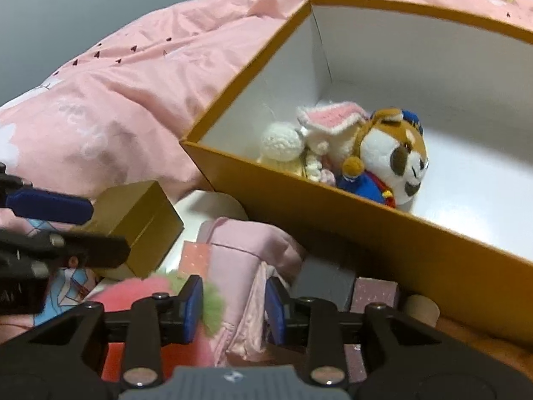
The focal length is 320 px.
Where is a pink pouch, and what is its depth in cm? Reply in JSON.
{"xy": [248, 251], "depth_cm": 17.8}
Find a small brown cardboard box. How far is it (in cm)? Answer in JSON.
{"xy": [137, 212], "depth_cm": 19.7}
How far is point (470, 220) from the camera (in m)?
0.206
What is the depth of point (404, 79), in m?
0.274
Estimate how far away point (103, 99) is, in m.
0.243
